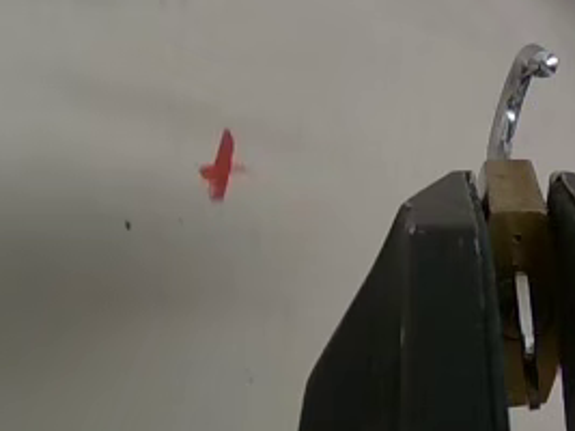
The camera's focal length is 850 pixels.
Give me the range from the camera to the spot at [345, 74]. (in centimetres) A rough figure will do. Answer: Roughly 21 centimetres.
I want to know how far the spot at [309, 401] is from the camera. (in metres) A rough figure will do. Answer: Its depth is about 0.07 metres.
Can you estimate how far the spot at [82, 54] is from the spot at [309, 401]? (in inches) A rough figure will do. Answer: Just about 4 inches.
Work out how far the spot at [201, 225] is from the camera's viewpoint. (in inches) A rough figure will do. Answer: 7 inches.
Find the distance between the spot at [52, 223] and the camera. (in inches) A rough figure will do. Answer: Depth: 6 inches.
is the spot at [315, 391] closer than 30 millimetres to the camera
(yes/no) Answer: no
